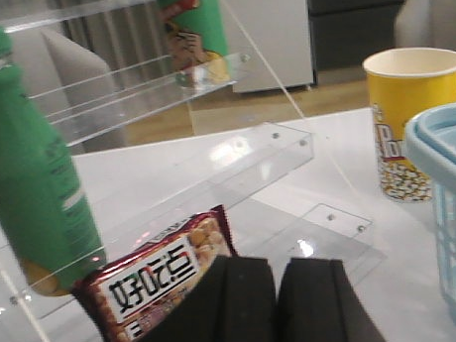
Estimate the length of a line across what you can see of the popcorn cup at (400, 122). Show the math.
Actual size ≈ 19.6 cm
Edges: (385, 193), (417, 48)
Size in the image = √((417 - 385)² + (193 - 48)²) = 148 px
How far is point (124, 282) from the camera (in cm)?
37.3
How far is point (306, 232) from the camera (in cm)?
61.3
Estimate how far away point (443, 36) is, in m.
1.680
